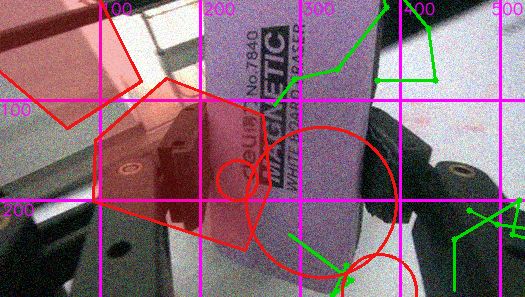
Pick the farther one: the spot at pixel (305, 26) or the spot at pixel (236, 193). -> The spot at pixel (236, 193)
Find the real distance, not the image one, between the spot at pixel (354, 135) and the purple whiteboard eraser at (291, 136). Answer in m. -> Approximately 0.020 m
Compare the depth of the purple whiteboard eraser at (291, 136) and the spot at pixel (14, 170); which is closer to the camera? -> The purple whiteboard eraser at (291, 136)
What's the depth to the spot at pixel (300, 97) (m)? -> Approximately 0.084 m
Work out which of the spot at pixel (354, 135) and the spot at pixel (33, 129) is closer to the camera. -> The spot at pixel (354, 135)
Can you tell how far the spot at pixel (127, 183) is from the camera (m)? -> Approximately 0.070 m
